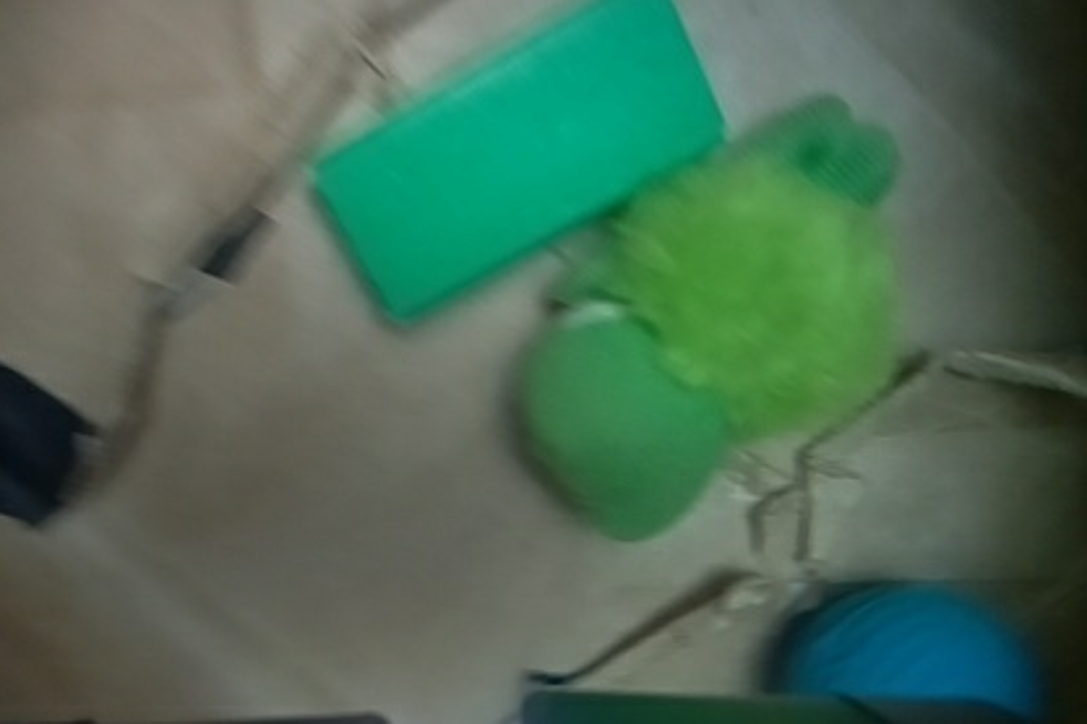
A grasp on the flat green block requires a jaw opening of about 3.0 cm.
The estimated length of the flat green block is 6.2 cm.
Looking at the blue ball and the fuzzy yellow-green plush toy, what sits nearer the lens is the fuzzy yellow-green plush toy.
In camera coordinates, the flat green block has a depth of 13.2 cm.
